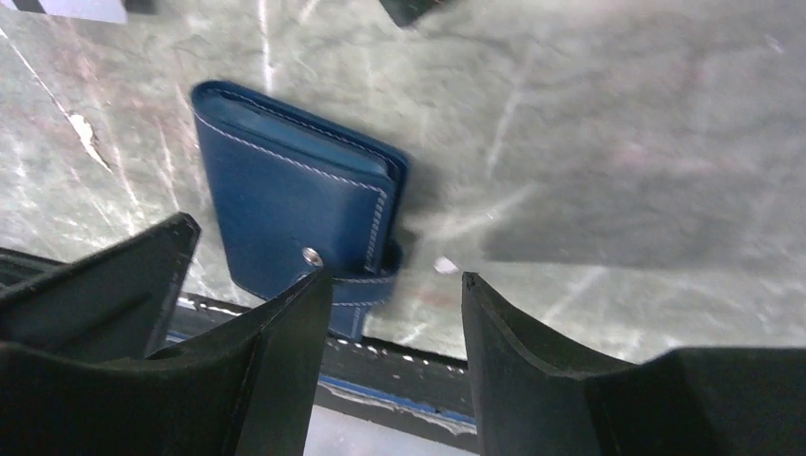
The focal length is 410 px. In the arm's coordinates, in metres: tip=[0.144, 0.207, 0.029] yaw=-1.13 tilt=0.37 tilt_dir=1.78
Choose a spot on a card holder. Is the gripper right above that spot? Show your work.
Card holder: pixel (306, 180)
Spot straight below the gripper: (414, 238)
Gap right in the image ~ -0.029 m
Gap up in the image ~ 0.036 m
Image right, in the arm's axes = (cos(yaw), sin(yaw)) = (cos(-1.13), sin(-1.13)) = (0.427, -0.904)
Image up, in the arm's axes = (-sin(yaw), cos(yaw)) = (0.904, 0.427)
Move = gap right * image right + gap up * image up = -0.029 * (0.427, -0.904) + 0.036 * (0.904, 0.427) = (0.020, 0.042) m
Target = tip + move = (0.144, 0.207) + (0.020, 0.042) = (0.164, 0.249) m
Length of the move = sqrt(0.020**2 + 0.042**2) = 0.047 m
Lined up (within 0.02 m)? 0.047 >= 0.02, so no
